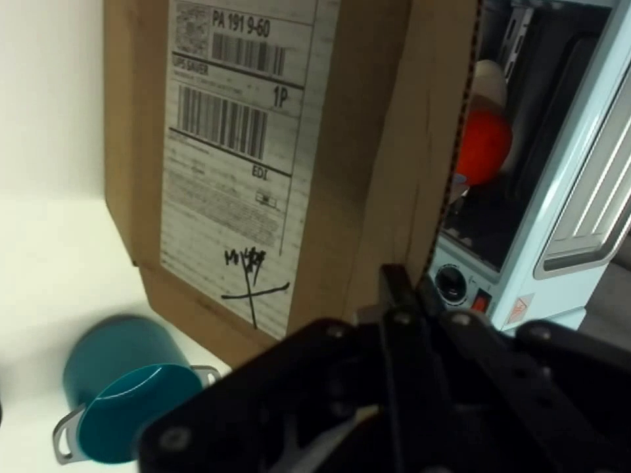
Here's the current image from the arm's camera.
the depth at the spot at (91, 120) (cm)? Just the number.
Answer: 36.6
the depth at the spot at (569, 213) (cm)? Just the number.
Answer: 44.3
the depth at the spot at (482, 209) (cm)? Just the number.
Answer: 57.7
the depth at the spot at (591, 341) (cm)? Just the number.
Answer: 11.7
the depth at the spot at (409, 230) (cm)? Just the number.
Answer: 15.9
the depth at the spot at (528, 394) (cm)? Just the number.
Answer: 9.1
